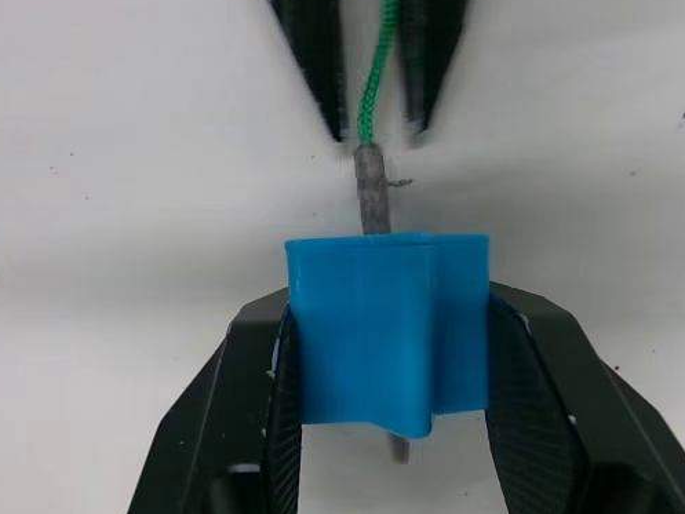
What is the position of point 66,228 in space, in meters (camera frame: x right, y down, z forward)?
(-0.057, -0.006, 0.109)

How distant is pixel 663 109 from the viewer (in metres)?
0.11

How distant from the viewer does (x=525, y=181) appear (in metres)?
0.11

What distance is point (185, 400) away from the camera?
2.65 inches

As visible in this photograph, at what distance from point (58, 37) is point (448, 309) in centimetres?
9.8

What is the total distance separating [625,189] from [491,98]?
0.106ft

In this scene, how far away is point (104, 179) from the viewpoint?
0.11 metres

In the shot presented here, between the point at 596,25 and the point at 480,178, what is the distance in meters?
0.04

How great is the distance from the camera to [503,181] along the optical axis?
107mm

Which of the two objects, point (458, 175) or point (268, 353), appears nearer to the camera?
point (268, 353)

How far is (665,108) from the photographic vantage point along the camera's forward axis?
0.11m

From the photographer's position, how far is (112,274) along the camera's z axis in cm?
10.8

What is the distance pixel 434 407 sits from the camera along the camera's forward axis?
0.08 meters

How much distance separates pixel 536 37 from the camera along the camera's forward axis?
0.356 feet

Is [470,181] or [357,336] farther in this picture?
[470,181]

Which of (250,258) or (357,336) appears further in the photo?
(250,258)

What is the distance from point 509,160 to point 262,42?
0.06 metres

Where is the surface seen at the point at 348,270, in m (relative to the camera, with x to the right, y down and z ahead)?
(0.001, 0.002, 0.080)

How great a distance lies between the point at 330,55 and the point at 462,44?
0.091ft

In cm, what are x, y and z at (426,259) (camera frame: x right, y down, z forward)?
(1.2, 0.0, 7.8)

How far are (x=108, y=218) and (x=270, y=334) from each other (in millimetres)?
54
